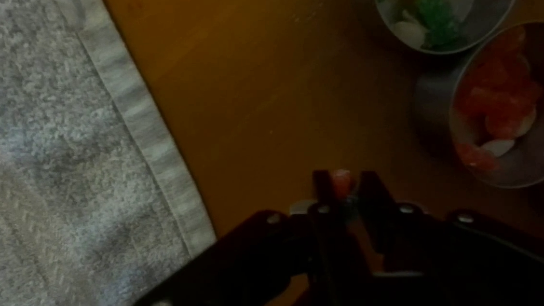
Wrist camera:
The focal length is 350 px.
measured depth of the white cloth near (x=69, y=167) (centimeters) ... 15.8
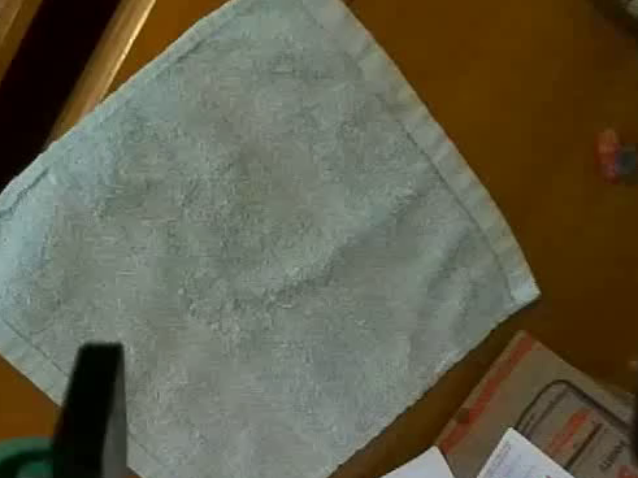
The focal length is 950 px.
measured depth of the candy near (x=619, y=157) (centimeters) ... 53.9
